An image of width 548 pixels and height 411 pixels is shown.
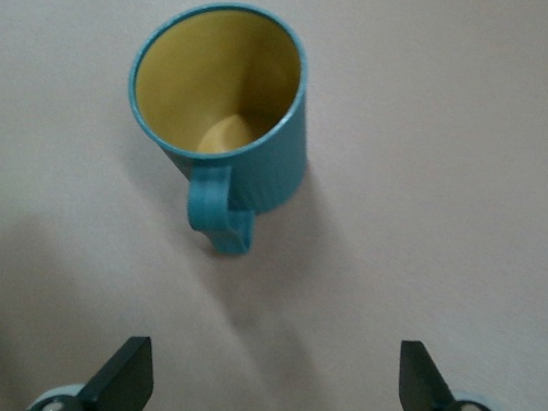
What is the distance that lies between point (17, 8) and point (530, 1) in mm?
397

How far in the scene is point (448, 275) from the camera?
0.242m

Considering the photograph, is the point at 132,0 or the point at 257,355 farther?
the point at 132,0

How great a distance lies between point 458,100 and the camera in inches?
11.00

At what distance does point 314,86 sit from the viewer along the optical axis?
0.967ft

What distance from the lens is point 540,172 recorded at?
25.7 centimetres

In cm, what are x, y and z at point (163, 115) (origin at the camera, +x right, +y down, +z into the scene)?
(-5.8, -4.7, 22.7)

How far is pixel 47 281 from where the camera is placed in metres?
0.267

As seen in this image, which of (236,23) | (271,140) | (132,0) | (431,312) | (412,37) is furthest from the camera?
(132,0)

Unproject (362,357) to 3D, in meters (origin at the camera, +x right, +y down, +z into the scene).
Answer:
(0.050, 0.085, 0.233)

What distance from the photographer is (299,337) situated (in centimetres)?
24.0

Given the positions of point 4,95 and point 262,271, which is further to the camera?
point 4,95

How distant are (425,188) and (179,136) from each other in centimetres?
15.5

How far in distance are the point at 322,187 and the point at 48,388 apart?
7.73 inches

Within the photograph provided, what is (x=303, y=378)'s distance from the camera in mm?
232

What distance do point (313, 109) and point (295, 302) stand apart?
13.1 cm

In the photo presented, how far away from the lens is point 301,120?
20.3 centimetres

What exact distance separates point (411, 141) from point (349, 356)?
0.141m

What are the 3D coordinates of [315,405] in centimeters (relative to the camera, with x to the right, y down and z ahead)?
(2.3, 10.8, 22.7)

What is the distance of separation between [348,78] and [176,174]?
0.445ft

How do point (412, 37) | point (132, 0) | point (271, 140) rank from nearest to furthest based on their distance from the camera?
1. point (271, 140)
2. point (412, 37)
3. point (132, 0)

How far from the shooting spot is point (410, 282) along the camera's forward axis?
0.798ft

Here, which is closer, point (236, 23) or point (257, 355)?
point (236, 23)
